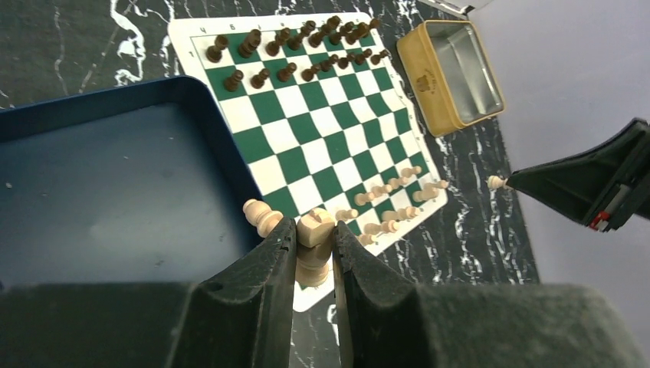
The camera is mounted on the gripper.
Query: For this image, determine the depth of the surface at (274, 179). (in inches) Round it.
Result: 15 in.
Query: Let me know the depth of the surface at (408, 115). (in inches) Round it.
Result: 21 in.
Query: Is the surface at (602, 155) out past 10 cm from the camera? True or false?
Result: True.
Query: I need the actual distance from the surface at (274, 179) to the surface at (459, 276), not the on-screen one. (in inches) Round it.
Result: 14 in.
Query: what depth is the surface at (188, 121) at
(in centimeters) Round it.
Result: 32 cm.
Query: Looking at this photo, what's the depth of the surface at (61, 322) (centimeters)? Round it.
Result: 3 cm.
